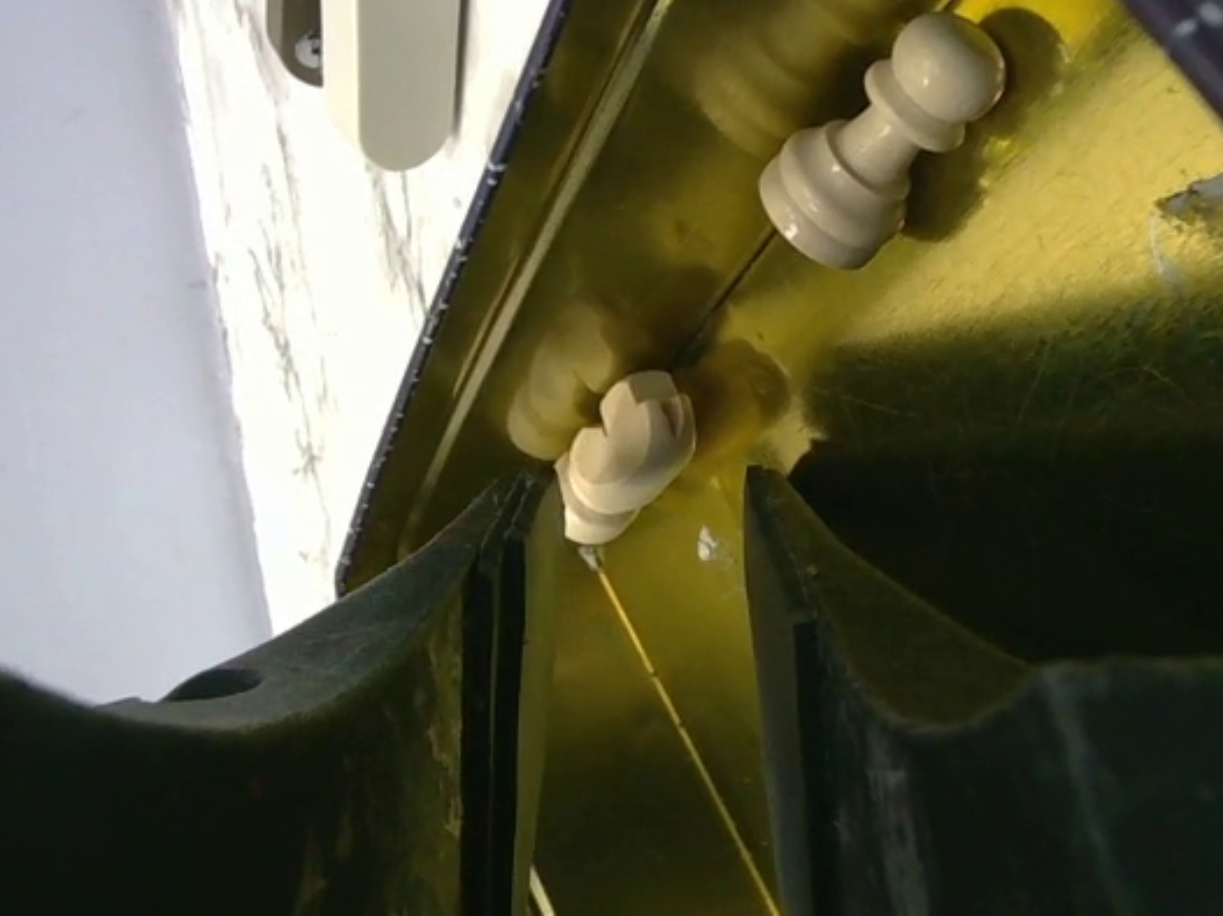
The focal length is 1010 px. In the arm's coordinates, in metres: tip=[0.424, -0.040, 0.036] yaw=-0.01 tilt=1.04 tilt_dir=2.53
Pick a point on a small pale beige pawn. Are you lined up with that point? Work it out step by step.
Small pale beige pawn: pixel (835, 173)
Going straight down, the gripper lands at: (673, 484)
Offset right in the picture ≈ 0.032 m
Offset up in the picture ≈ 0.051 m
Picture right, in the arm's axes = (cos(yaw), sin(yaw)) = (cos(-0.01), sin(-0.01)) = (1.000, -0.010)
Picture up, in the arm's axes = (-sin(yaw), cos(yaw)) = (0.010, 1.000)
Move = offset right × picture right + offset up × picture up = 0.032 × (1.000, -0.010) + 0.051 × (0.010, 1.000) = (0.033, 0.051) m
New position = tip + move = (0.424, -0.040) + (0.033, 0.051) = (0.457, 0.011) m
Distance to move = √(0.033² + 0.051²) = 0.061 m
Lined up (within 0.02 m)? 0.061 ≥ 0.02, so no
